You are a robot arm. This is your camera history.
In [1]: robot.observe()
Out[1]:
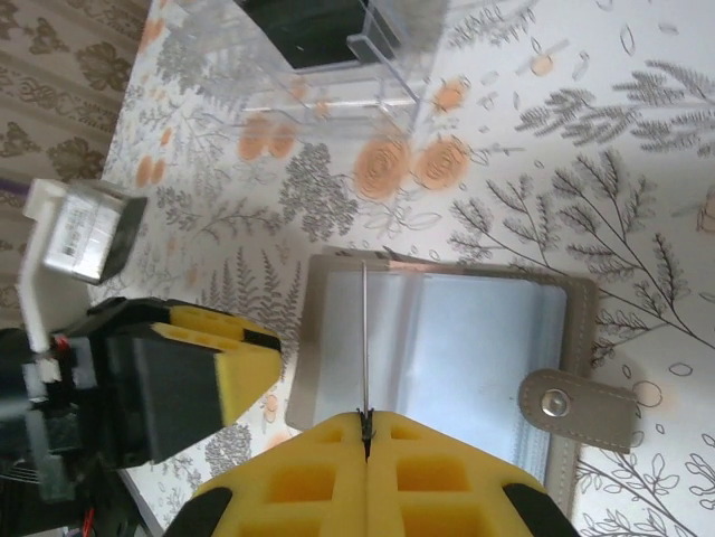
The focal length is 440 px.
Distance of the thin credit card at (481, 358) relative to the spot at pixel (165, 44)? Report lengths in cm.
54.5 cm.

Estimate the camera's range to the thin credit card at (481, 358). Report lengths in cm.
18.8 cm.

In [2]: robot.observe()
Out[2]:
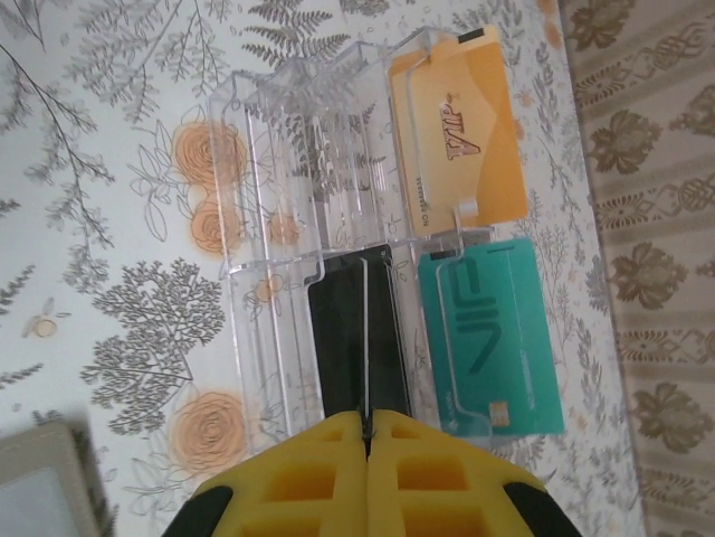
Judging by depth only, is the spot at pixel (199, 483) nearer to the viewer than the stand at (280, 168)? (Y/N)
Y.

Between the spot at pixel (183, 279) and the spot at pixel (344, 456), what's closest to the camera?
The spot at pixel (344, 456).

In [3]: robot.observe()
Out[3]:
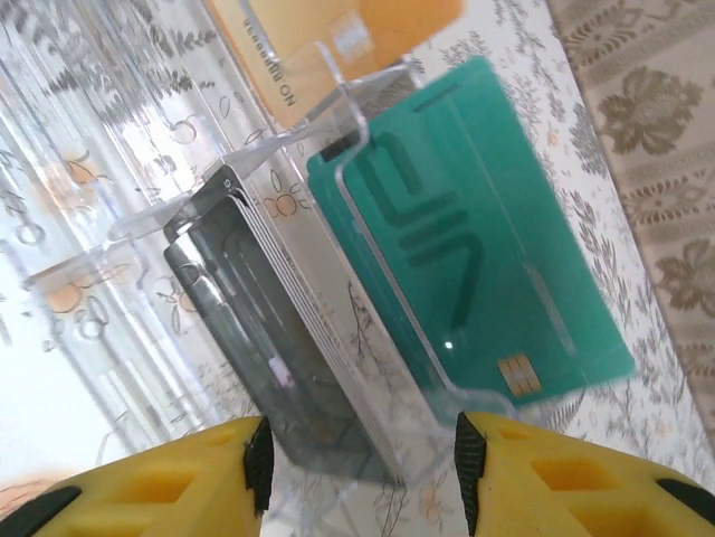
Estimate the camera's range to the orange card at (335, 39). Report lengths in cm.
10.1 cm.

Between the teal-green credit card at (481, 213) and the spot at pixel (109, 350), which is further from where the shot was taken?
The spot at pixel (109, 350).

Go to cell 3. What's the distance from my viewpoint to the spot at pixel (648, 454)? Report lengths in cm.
30.6 cm.

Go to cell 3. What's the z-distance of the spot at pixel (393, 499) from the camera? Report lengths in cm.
19.8 cm.

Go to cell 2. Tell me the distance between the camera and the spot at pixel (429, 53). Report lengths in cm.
21.2 cm.

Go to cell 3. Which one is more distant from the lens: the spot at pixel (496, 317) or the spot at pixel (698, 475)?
The spot at pixel (698, 475).

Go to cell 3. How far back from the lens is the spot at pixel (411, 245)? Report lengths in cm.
11.4 cm.

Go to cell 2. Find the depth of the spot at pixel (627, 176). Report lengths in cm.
45.2 cm.

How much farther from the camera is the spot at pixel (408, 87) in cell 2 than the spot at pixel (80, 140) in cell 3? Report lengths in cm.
6.2 cm.

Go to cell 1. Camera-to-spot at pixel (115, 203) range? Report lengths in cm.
18.6 cm.

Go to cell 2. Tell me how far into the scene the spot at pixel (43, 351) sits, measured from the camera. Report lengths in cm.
18.9 cm.

